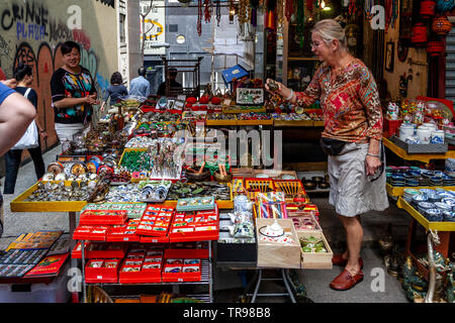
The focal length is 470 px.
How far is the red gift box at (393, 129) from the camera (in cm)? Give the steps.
Opposite edges: (386, 118), (386, 137)
Real span ≈ 19.5 cm
Span in pixels = 137 − 118 = 19 px
Depth = focal length × real span ÷ span in pixels = 470 × 19.5 ÷ 19 = 482.4 cm
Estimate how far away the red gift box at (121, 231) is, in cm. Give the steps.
Opposite edges: (106, 236), (139, 236)
Real span ≈ 22.0 cm
Span in pixels = 139 − 106 = 33 px
Depth = focal length × real span ÷ span in pixels = 470 × 22.0 ÷ 33 = 313.3 cm
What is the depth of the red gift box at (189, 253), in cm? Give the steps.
Opposite edges: (164, 253), (209, 253)
Real span ≈ 32.4 cm
Span in pixels = 209 − 164 = 45 px
Depth = focal length × real span ÷ span in pixels = 470 × 32.4 ÷ 45 = 338.4 cm
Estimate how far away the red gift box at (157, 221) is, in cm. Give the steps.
Opposite edges: (136, 232), (173, 209)
Real span ≈ 30.1 cm
Span in pixels = √((173 − 136)² + (232 − 209)²) = 44 px
Depth = focal length × real span ÷ span in pixels = 470 × 30.1 ÷ 44 = 321.5 cm
